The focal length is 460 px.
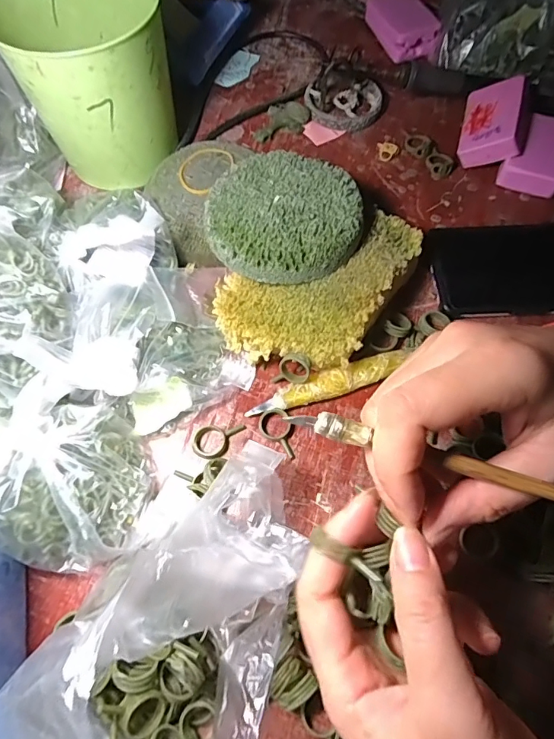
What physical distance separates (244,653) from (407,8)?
560 millimetres

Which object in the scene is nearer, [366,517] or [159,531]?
[366,517]

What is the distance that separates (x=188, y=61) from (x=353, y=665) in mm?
459

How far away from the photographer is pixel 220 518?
245mm

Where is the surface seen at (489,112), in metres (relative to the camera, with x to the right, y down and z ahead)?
(0.177, -0.215, 0.382)

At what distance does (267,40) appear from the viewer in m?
0.468

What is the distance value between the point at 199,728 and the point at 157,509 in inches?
4.28

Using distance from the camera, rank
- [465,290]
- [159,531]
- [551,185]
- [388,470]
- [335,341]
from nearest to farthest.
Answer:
[388,470]
[159,531]
[335,341]
[465,290]
[551,185]

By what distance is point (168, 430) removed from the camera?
30.4cm

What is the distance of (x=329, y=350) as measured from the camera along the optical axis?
294 mm

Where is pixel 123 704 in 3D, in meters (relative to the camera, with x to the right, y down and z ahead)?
(-0.070, 0.153, 0.217)

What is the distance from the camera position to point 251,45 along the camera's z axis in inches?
18.37

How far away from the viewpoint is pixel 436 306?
1.108 ft

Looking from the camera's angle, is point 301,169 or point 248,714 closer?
point 248,714

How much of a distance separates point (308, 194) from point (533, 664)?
296 millimetres

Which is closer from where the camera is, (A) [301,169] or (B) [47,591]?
(B) [47,591]

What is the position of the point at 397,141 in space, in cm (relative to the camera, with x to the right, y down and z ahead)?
(10.7, -20.3, 40.6)

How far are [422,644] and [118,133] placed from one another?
36.1 centimetres

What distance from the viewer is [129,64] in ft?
0.981

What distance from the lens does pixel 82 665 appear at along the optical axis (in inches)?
5.72

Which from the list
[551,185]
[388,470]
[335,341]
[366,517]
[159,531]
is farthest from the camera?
[551,185]

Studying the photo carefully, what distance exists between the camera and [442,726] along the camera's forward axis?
15.4cm

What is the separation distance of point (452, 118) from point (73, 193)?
34.5cm
